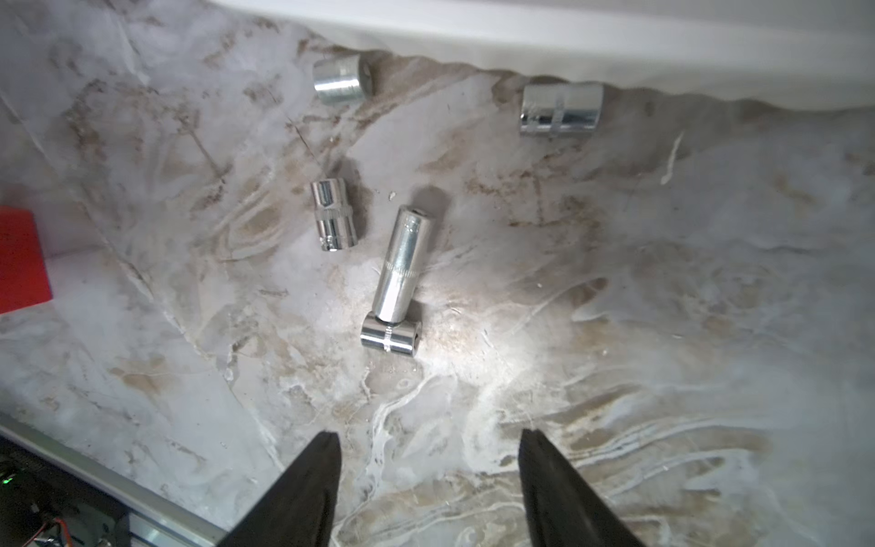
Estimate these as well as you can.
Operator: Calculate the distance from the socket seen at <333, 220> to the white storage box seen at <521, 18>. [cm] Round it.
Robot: 10
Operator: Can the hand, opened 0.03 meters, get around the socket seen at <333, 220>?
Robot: Yes.
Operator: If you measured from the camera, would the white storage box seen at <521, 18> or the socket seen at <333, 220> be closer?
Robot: white storage box
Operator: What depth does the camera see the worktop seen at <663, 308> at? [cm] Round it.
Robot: 13
